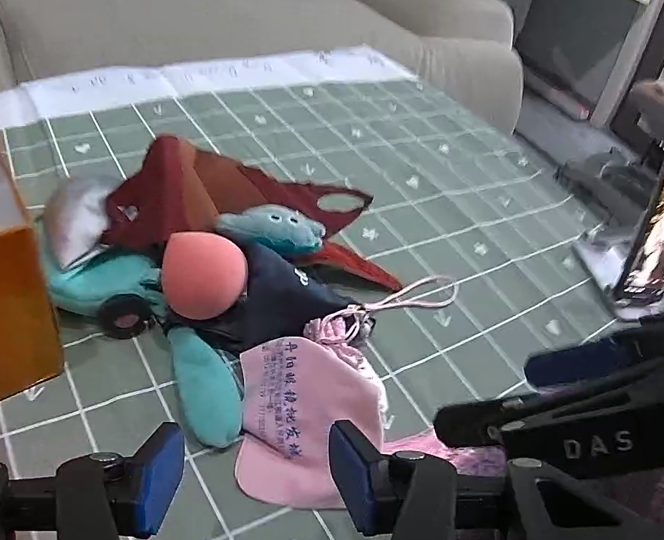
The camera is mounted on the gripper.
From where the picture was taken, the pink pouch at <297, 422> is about 27.0 cm away.
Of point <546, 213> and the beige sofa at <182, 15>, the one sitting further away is the beige sofa at <182, 15>.
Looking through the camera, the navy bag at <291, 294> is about 30.2 cm away.
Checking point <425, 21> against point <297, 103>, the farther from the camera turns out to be point <425, 21>.
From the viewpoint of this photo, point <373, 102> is 62.7 cm away.
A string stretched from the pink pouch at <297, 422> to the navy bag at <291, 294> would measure 7.3 cm.
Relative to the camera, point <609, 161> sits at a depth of 151.6 cm.
